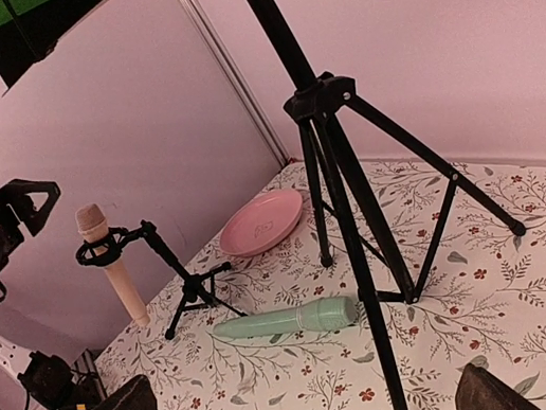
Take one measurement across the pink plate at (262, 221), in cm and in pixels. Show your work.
Actual span ≈ 19.6 cm
Edge pixels: (225, 253), (299, 194)
Span in the image = √((299 − 225)² + (253 − 194)²) = 95 px
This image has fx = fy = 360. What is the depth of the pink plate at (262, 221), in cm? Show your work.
Depth = focal length × actual span / span in the image = 360 × 19.6 / 95 = 74.3 cm
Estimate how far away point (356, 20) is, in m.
0.57
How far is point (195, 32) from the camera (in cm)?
81.8
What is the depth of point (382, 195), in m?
0.65
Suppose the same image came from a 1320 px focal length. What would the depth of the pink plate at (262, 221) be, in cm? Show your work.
Depth = focal length × actual span / span in the image = 1320 × 19.6 / 95 = 272.3 cm
